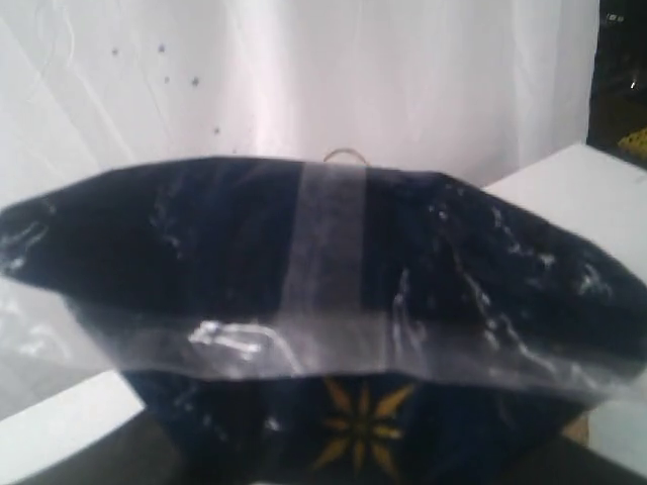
> Estimate depth: the surface at (520, 109).
(A) 52 centimetres
(B) 102 centimetres
(C) 26 centimetres
B
> distance from camera to the surface at (514, 69)?
(A) 96 centimetres
(B) 202 centimetres
(C) 45 centimetres
A
> what is distance between the surface at (191, 80) and the surface at (541, 45)
(A) 130 centimetres
(B) 67 centimetres
(C) 34 centimetres
B
